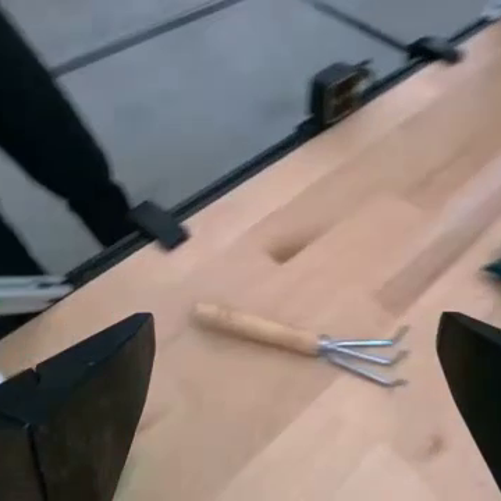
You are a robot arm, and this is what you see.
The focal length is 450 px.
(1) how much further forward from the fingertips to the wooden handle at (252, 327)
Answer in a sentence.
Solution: Along the gripper's pointing direction, the wooden handle at (252, 327) lies ahead of the fingertips by 188 mm.
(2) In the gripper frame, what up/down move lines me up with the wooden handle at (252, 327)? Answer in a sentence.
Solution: The TCP, moving up or down in the tool frame to center on the wooden handle at (252, 327), needs to go 107 mm down.
